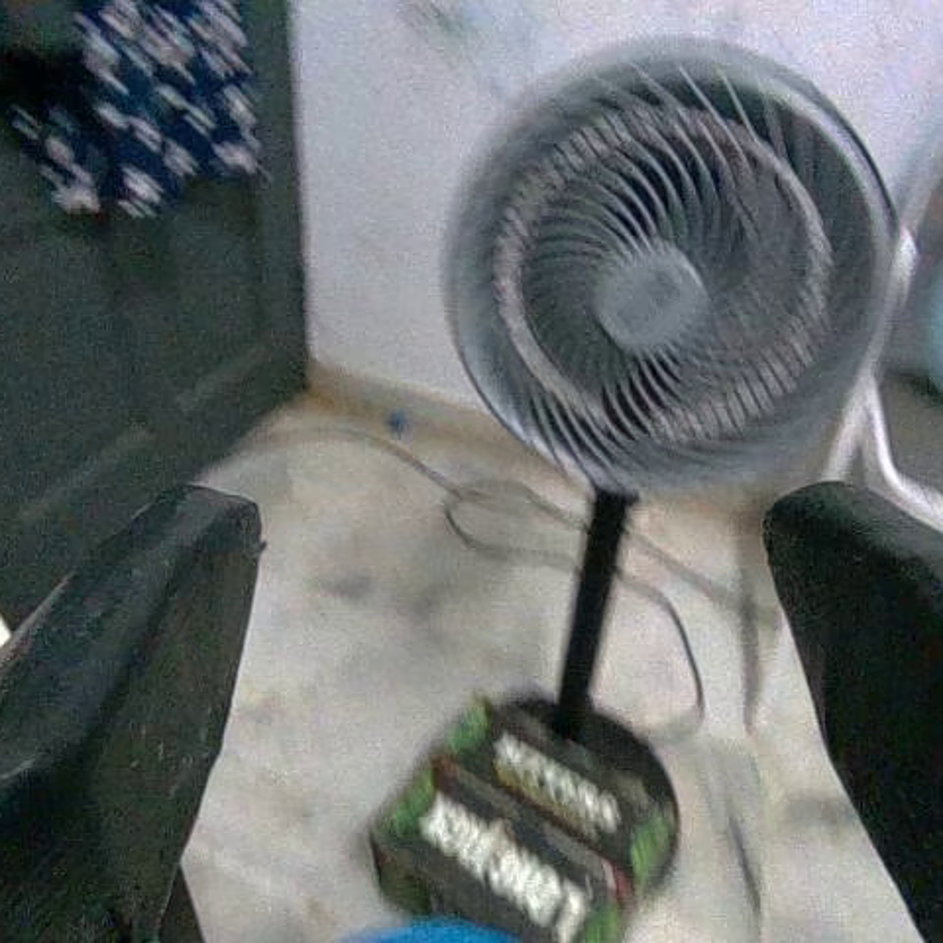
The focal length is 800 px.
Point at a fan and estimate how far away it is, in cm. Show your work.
Location: (676, 230)
Edges: (451, 318), (787, 466)
Size in pixels = sqrt((787 - 451)^2 + (466 - 318)^2) = 367 px
Physical size: about 22.2 cm
Depth = focal length * physical size / size in pixels = 800 * 22.2 / 367 = 48.4 cm
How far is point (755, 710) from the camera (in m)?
0.995
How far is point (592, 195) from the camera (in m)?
0.461
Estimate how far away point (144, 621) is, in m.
0.068
